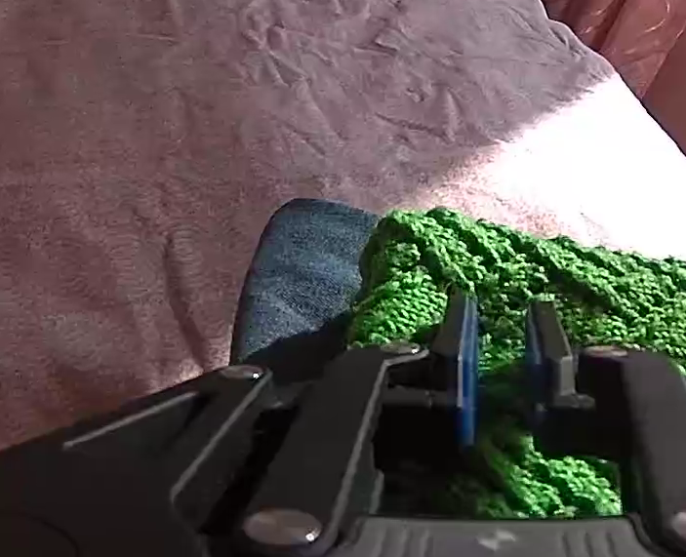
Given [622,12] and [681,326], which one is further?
[622,12]

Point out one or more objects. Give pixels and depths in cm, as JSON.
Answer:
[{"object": "blue garment", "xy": [301, 267], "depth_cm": 20.9}, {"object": "green knitted sweater", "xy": [665, 301], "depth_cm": 16.7}, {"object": "bed", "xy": [70, 29], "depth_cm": 37.5}]

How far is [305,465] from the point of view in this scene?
0.078 m

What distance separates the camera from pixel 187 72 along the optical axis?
37.6 centimetres

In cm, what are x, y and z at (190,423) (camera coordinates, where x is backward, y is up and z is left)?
(-9.0, -1.8, 1.9)

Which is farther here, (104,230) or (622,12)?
(622,12)

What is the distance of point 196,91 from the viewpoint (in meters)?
0.368

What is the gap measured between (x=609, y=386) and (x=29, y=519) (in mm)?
77

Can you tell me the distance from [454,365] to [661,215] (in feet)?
1.102

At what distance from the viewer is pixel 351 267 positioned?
21.0cm

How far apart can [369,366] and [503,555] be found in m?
0.044

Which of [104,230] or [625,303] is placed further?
[104,230]

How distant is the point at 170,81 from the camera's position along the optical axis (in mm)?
368

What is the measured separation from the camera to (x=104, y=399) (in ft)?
0.864

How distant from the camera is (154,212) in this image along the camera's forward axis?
31.8 centimetres

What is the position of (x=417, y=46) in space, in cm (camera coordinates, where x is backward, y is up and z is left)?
(-43.5, 14.1, -4.3)

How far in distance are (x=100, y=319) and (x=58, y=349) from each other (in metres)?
0.022

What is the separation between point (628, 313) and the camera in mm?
162
